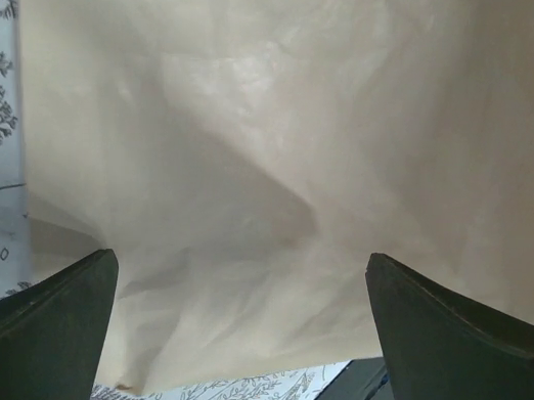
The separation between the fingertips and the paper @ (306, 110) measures 56 millimeters.
